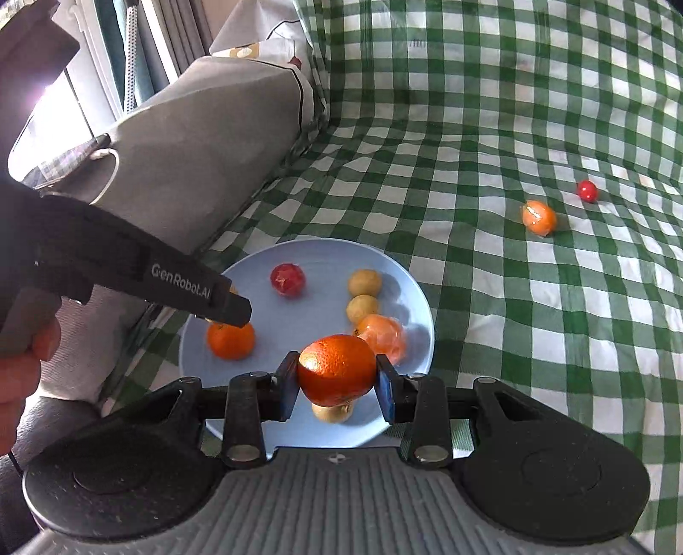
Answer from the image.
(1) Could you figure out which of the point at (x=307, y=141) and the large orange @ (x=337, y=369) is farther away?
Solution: The point at (x=307, y=141).
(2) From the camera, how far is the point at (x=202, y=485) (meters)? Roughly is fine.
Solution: 0.05 m.
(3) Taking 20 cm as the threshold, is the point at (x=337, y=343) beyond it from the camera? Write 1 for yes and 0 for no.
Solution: 0
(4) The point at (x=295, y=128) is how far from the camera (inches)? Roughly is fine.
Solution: 17 in.
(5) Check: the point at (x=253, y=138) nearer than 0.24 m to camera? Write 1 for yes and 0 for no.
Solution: 0
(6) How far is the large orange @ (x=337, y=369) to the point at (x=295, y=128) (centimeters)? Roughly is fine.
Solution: 42 cm.
